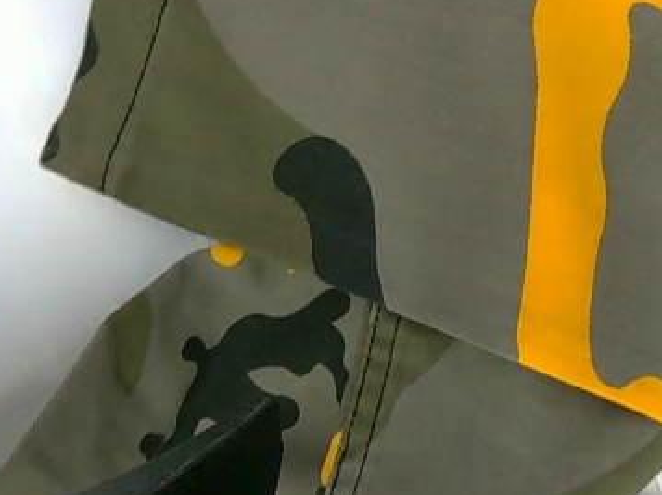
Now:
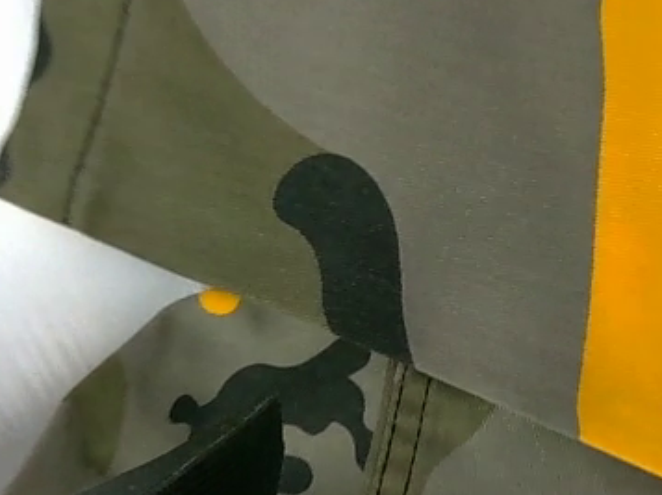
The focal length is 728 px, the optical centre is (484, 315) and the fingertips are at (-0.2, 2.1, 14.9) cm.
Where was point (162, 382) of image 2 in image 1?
[178, 322]
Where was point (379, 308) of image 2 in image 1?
[357, 260]
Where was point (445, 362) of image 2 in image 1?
[412, 303]
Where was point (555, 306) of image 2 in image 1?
[500, 257]
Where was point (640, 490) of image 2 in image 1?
[569, 404]
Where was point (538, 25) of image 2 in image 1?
[485, 35]
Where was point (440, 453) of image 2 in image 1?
[407, 379]
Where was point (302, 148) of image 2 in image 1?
[297, 132]
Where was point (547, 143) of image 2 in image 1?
[493, 128]
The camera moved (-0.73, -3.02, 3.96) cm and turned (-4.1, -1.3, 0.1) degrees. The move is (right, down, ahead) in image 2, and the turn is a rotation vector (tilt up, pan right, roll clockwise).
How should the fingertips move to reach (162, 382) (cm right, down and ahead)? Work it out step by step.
Match in image 1: (178, 322)
Lens distortion: small
Corrected for the turn = (178, 322) rotated by (4.1, 1.3, -0.1) degrees = (197, 271)
Shift in y = 271 - 382 = -111 px
Pixels from centre = 271 - 315 = -44 px
Depth = (focal length * move down - pixels from centre * move ahead) / shift = (728 * (-3.02) - (-44) * 3.96) / (-111) = (-2198.56 - (-174.24)) / (-111) = -2024.32 / (-111) = 18.2 cm
Right of the camera = (x - centre x) * depth / focal length = (162 - 484) * 18.2 / 728 = -8.0 cm
Down from the camera = (y - centre y) * depth / focal length = (382 - 315) * 18.2 / 728 = 1.7 cm
From the fingertips = (right, down, depth) - fingertips = (-8.0, 1.7, 18.2) - (-0.2, 2.1, 14.9) = (-7.8, -0.4, 3.3) cm
Between the fingers? no
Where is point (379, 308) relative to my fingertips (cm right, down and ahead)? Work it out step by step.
Match in image 1: (357, 260)
Lens distortion: small
Corrected for the turn = (357, 260) rotated by (4.1, 1.3, -0.1) degrees = (373, 208)
Shift in y = 208 - 308 = -100 px
Pixels from centre = 208 - 315 = -107 px
Depth = (focal length * move down - pixels from centre * move ahead) / shift = (728 * (-3.02) - (-107) * 3.96) / (-100) = (-2198.56 - (-423.72)) / (-100) = -1774.84 / (-100) = 17.7 cm
Right of the camera = (x - centre x) * depth / focal length = (379 - 484) * 17.7 / 728 = -2.6 cm
Down from the camera = (y - centre y) * depth / focal length = (308 - 315) * 17.7 / 728 = -0.2 cm
From the fingertips = (right, down, depth) - fingertips = (-2.6, -0.2, 17.7) - (-0.2, 2.1, 14.9) = (-2.4, -2.3, 2.8) cm
Between the fingers? no
